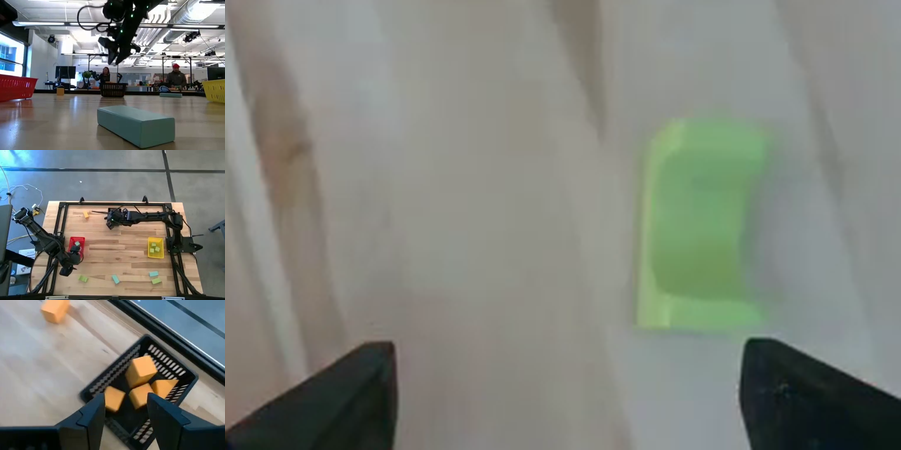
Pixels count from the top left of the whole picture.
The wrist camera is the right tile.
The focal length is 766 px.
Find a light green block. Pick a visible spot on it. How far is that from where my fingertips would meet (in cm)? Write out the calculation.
Where the fingertips would meet: at (581, 381), depth ≈ 11.0 cm
Light green block: at (699, 230), depth ≈ 24.3 cm
Ahead = object depth - fingertip depth = 24.3 - 11.0 = 13.3 cm
Right of the fingertips ≈ 5.0 cm
Down from the fingertips ≈ -2.5 cm
Total distance = sqrt(ahead^2 + right^2 + down^2) = sqrt(13.3^2 + 5.0^2 + (-2.5)^2) = 14.4 cm
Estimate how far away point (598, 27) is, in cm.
24.9
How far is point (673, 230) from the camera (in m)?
0.245
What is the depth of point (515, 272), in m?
0.238
